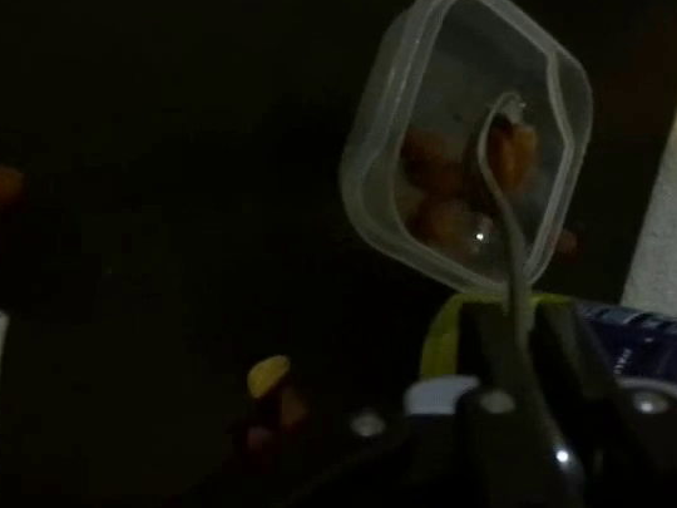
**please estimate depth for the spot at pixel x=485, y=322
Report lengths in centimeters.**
That's 15.7 centimeters.

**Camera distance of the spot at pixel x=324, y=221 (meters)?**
The spot at pixel x=324, y=221 sits about 0.292 meters away.

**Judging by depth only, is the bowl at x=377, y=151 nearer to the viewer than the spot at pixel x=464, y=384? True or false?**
False.

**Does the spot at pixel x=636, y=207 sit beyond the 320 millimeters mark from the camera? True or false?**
True.

